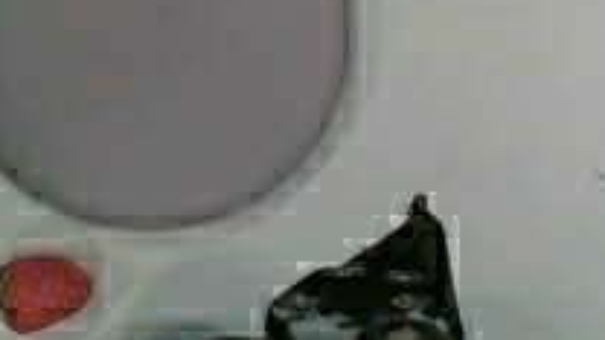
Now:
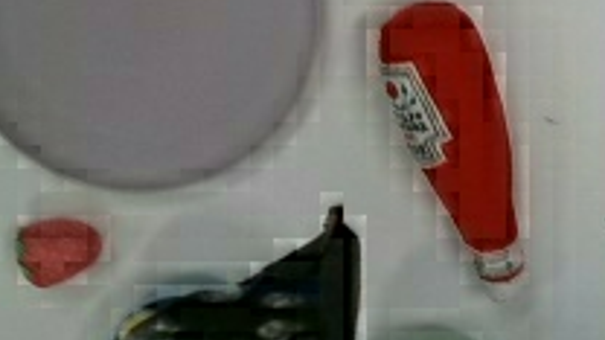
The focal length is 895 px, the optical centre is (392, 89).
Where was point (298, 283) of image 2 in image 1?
on the gripper
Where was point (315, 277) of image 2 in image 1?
on the gripper
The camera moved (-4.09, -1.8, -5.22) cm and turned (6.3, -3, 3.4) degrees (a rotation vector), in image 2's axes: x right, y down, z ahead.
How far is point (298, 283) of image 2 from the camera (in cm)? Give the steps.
Same point in image 1: it moves with the camera, so can't triangulate
Depth by eye ≈ 12.7 cm
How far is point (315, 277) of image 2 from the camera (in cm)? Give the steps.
Same point in image 1: it moves with the camera, so can't triangulate
Depth by eye ≈ 13.0 cm
